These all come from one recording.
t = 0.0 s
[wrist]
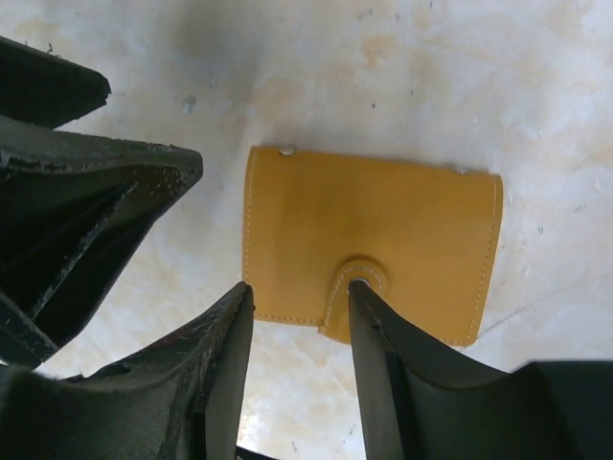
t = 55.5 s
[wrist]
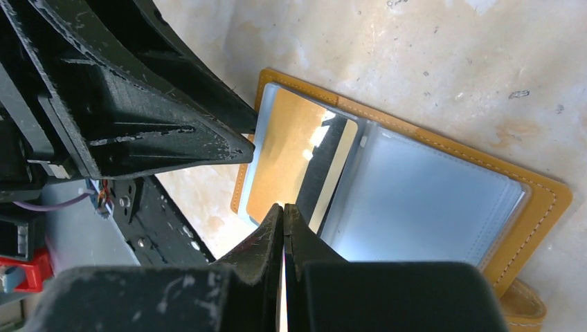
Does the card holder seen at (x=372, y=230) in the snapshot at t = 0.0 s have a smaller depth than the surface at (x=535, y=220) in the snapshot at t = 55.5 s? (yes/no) No.
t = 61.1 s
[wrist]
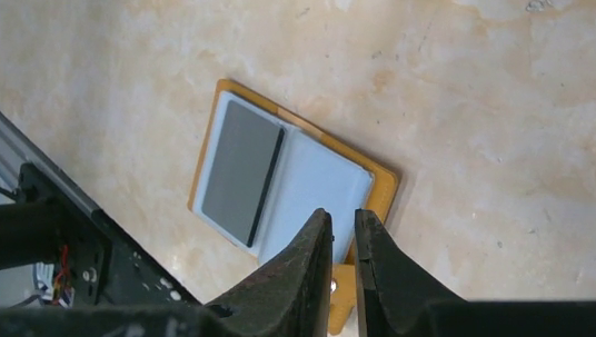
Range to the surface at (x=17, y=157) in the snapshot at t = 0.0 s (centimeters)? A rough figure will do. 8
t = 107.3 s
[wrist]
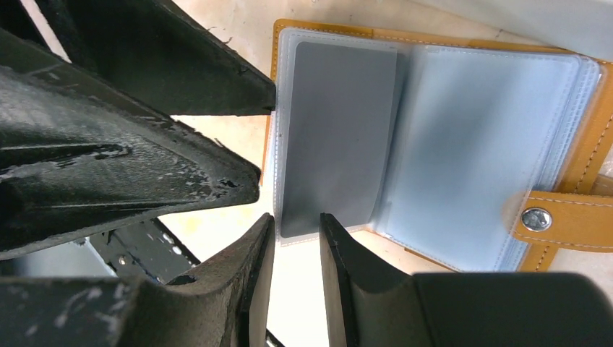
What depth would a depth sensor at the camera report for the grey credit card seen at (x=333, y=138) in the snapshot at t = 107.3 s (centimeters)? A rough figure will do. 14
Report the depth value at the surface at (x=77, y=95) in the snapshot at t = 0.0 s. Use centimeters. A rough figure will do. 16
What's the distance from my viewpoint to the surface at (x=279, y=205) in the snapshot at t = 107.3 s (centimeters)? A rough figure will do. 14
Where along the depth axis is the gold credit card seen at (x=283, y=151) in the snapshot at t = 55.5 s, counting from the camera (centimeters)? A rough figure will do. 17
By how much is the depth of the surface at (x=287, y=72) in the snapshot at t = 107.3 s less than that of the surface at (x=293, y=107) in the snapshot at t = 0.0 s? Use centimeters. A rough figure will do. 7
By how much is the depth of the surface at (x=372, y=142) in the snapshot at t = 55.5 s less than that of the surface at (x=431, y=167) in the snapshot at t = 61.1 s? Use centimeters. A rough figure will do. 10
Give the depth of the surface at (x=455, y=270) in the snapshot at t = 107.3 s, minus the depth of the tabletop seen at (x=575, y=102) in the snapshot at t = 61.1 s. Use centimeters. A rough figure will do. -4
